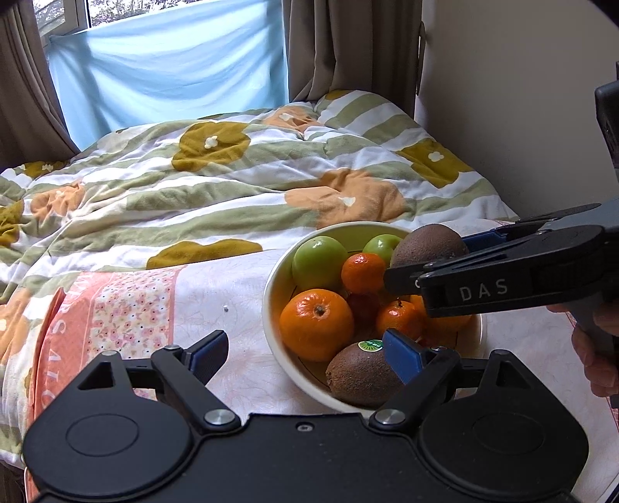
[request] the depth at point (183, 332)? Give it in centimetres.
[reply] ~25.7 cm
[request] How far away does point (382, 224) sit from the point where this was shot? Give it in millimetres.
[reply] ~298 mm
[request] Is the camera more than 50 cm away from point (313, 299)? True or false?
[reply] false
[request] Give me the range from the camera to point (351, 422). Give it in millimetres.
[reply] ~61 mm
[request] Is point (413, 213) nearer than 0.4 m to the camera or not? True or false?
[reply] false
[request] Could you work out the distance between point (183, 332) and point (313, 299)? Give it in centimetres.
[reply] ~13.5 cm
